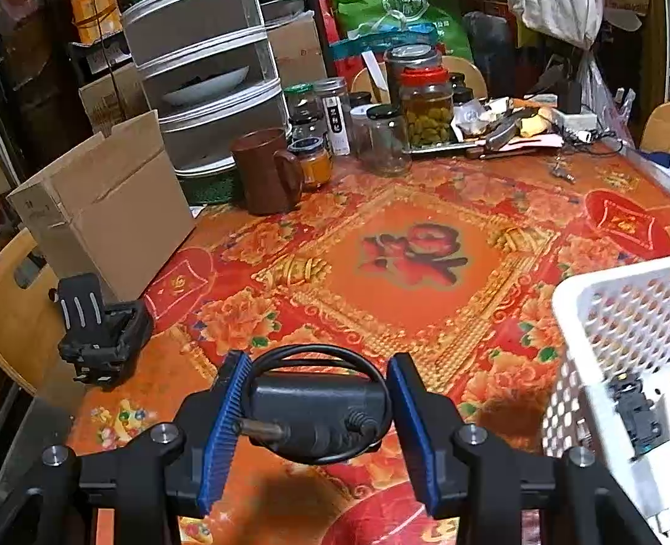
1. Hey, which is nearer the camera, the spot at (342, 427) or the spot at (118, 210)?
the spot at (342, 427)
2. Hey, which is nearer the camera, the spot at (441, 104) or the spot at (501, 237)?
the spot at (501, 237)
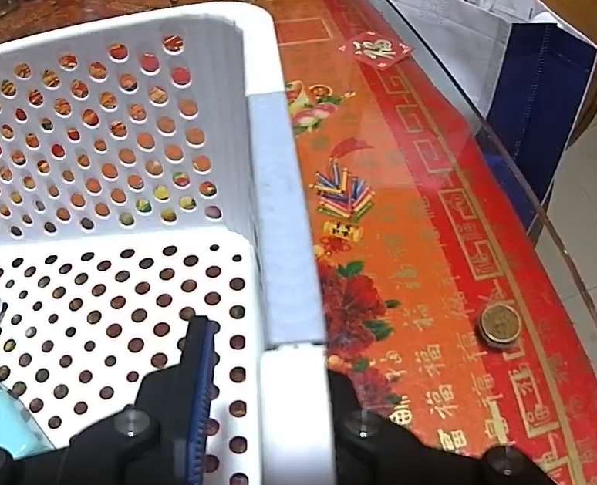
3. Hey, which is nearer the camera, the spot at (292, 465) or the spot at (591, 370)?
the spot at (292, 465)
4. Hey, which is nearer the camera, the spot at (321, 23) or the spot at (558, 342)?
the spot at (558, 342)
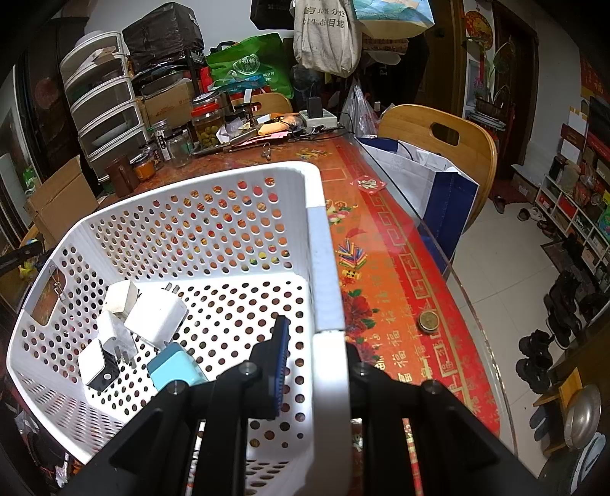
5. Hey, which is nearer the camera, the spot at (358, 293) or the spot at (296, 140)?
the spot at (358, 293)
6. Hey, which is nearer the camera, the spot at (328, 158) or the spot at (491, 200)?
the spot at (328, 158)
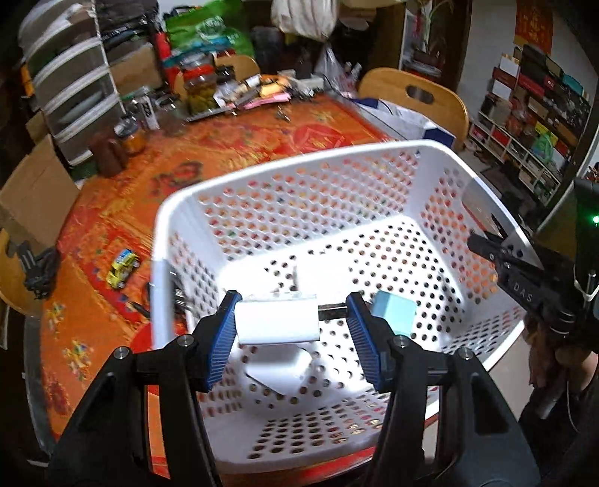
7. Hey, which is nearer the camera, the spot at (165, 282) or the spot at (420, 308)?
the spot at (165, 282)
8. Hey, which is nearer the camera, the spot at (240, 122) or the spot at (137, 323)?
the spot at (137, 323)
